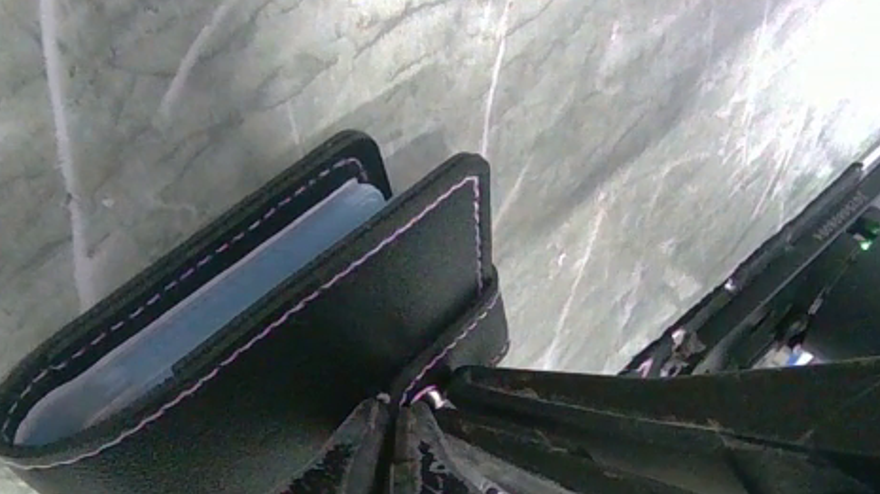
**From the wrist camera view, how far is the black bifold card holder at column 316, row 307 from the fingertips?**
~37 millimetres

